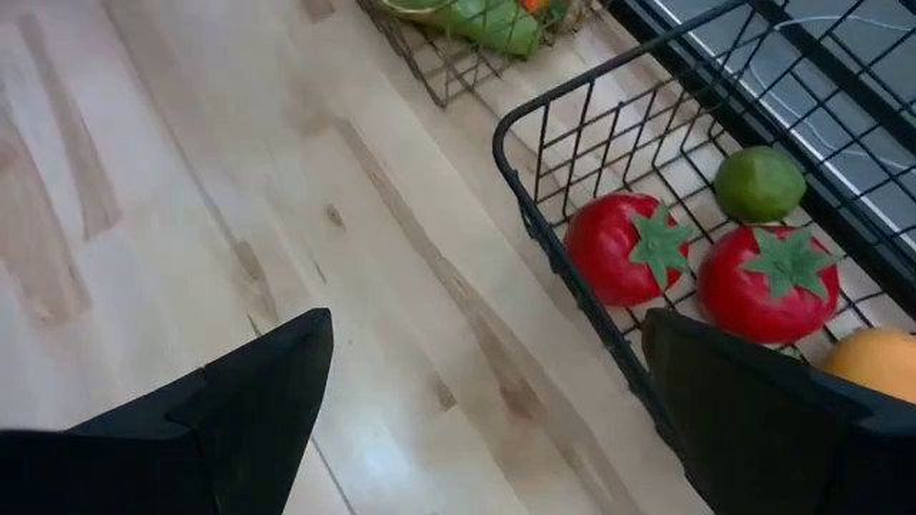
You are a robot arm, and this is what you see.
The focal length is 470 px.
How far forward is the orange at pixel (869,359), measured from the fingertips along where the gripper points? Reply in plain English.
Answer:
114 millimeters from the fingertips.
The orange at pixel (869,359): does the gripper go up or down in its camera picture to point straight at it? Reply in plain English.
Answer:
Down, in its own frame.
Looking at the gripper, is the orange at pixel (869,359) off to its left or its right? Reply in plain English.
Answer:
Going by the photo, right.
